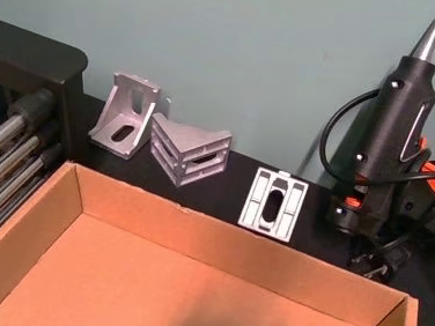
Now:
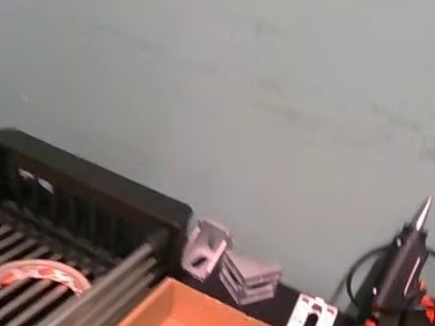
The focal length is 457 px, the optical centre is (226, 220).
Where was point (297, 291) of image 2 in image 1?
[255, 162]
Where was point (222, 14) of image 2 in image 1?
out of view
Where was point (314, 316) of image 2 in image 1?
[277, 194]
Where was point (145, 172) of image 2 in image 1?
[32, 10]
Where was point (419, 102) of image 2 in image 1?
out of view
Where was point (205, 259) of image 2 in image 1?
[130, 128]
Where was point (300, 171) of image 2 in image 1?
out of view
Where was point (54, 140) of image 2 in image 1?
out of view
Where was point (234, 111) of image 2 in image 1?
out of view
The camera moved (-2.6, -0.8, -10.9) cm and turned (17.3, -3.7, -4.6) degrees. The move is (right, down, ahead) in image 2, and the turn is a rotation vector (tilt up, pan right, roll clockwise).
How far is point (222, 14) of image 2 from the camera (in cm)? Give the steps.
Match in image 1: out of view, so can't triangulate
Estimated depth ≈ 37.8 cm
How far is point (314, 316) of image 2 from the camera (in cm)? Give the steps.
Match in image 1: (277, 194)
Lens distortion: small
Corrected for the turn = (277, 194) rotated by (-17.3, 3.7, 4.6) degrees = (306, 340)
Disparity in y = 340 − 316 = 24 px
Pixels from centre = 340 − 220 = 120 px
Depth = (focal length × move down − pixels from centre × move ahead) / disparity = (457 × (-0.8) − 120 × (-10.9)) / 24 = (-365.6 − (-1308)) / 24 = 942.4 / 24 = 39.3 cm
